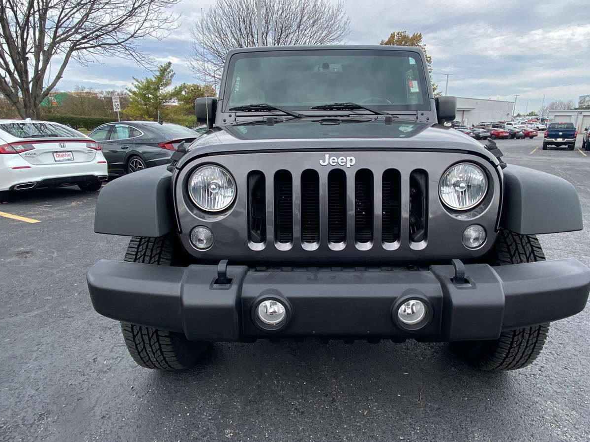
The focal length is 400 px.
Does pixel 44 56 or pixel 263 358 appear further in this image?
pixel 44 56

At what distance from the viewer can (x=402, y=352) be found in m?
2.40

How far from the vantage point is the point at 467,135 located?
7.09 ft

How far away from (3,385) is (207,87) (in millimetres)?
35936

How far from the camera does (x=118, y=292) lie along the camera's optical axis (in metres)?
1.61

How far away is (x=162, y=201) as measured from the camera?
1744 mm

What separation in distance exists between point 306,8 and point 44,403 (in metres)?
19.2

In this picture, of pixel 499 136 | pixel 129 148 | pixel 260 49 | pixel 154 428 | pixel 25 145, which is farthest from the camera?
pixel 499 136

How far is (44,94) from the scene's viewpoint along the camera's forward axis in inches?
573

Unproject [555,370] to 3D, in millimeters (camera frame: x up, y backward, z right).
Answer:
(-837, -2186, 1459)

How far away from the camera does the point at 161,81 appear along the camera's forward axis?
129ft

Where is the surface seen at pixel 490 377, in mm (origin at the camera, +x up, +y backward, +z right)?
(-849, -2132, 1058)

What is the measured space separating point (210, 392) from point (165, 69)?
41711 millimetres

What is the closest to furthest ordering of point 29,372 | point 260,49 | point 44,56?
point 29,372 < point 260,49 < point 44,56

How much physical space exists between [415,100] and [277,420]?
7.35 ft

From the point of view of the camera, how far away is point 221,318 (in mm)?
1496

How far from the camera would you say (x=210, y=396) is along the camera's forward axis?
2057 millimetres

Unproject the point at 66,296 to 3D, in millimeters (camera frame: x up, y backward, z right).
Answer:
(-607, -3324, -1817)

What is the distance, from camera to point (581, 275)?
155 centimetres

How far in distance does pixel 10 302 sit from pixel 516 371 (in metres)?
3.60

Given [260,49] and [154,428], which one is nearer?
[154,428]

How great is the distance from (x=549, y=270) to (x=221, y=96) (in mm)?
2422

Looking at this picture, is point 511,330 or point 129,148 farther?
point 129,148
